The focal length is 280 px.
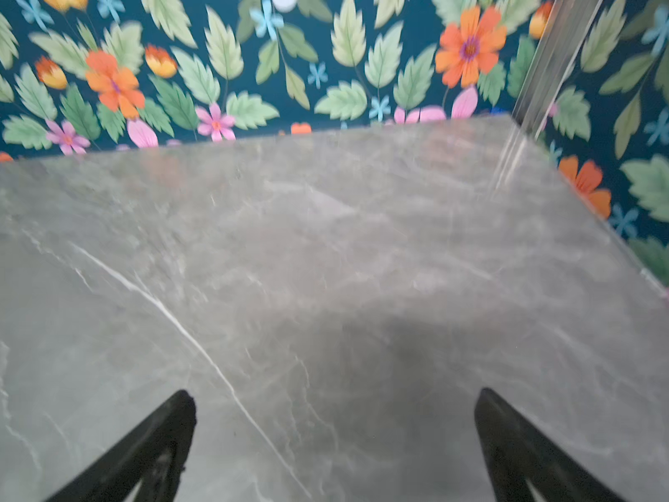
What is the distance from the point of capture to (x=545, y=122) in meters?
0.409

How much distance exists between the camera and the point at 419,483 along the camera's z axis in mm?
165

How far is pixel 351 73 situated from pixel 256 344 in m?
0.355

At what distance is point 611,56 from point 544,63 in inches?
2.91

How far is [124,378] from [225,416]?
3.50 inches

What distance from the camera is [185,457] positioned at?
0.092 meters

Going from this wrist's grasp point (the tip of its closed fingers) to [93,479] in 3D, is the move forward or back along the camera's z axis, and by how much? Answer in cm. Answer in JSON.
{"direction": "back", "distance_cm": 3.5}

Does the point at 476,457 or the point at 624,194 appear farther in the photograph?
the point at 624,194

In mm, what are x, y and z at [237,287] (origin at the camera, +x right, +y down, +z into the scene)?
(-87, 30, 254)

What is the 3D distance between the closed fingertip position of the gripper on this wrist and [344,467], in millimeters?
106

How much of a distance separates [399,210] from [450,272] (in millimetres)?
83

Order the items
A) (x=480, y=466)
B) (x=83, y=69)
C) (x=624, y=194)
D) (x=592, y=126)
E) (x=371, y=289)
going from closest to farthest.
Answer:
(x=480, y=466) → (x=371, y=289) → (x=624, y=194) → (x=592, y=126) → (x=83, y=69)

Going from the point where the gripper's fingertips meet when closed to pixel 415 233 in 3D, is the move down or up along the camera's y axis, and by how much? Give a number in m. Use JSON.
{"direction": "up", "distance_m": 0.064}

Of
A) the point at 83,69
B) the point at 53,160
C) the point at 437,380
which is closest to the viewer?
the point at 437,380

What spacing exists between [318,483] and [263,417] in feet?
0.163

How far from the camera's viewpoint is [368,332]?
8.67 inches

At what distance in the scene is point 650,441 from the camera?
16.8 cm

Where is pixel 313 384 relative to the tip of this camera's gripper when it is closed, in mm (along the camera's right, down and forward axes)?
(-13, 40, 104)

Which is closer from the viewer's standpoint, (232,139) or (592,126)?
(592,126)

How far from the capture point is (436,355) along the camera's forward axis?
0.677 ft

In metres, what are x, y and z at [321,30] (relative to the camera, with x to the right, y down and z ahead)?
(-0.016, -0.264, 0.351)

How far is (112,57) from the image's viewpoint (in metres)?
0.366

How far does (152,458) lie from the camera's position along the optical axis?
7.6 centimetres

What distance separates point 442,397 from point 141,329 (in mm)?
240

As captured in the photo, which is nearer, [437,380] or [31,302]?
[437,380]

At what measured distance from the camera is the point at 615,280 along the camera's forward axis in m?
0.232

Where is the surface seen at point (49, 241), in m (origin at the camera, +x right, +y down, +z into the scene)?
(-0.318, -0.010, 0.309)
